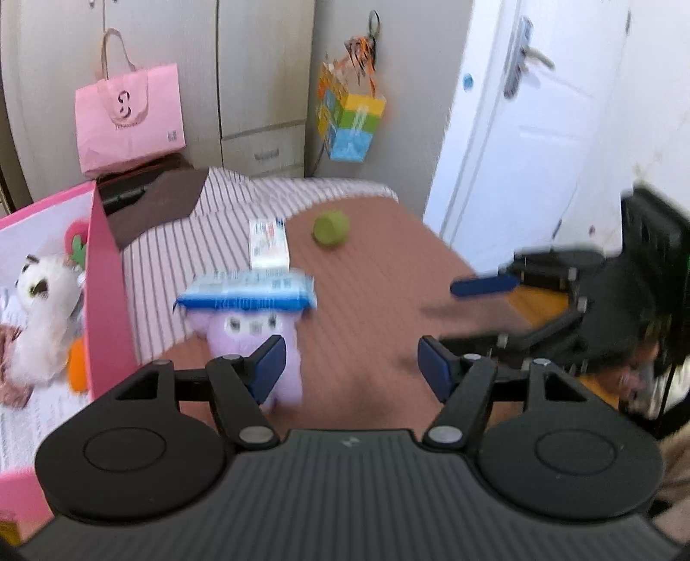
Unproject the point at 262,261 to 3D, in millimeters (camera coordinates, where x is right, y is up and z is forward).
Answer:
(-89, 5, 325)

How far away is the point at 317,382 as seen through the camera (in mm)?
256

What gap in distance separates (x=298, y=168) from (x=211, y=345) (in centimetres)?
114.2

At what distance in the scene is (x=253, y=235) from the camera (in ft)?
1.162

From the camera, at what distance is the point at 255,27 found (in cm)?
78.3

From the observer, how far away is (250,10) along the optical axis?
731 mm

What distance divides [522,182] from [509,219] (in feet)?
0.503

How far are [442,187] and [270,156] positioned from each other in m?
0.696

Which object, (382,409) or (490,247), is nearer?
(382,409)

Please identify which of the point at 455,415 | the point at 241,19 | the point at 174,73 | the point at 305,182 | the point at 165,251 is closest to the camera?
the point at 455,415

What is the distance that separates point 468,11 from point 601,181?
1066mm

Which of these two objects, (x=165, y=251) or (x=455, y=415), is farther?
(x=165, y=251)

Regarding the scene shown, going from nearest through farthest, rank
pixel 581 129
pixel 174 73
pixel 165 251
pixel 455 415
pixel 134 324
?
pixel 455 415 → pixel 134 324 → pixel 165 251 → pixel 174 73 → pixel 581 129

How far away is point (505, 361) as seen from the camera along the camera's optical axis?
172 millimetres

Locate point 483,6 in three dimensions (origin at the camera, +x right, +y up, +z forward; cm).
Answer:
(27.8, 53.3, 45.5)

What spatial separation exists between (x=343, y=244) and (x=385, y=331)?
134 mm

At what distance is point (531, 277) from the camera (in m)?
0.227

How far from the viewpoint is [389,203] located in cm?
48.7

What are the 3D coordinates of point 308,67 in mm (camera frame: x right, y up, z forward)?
(-145, 714, 996)

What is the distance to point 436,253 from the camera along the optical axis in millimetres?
408

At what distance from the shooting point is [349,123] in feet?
2.496

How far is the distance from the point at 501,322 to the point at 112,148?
0.926 m
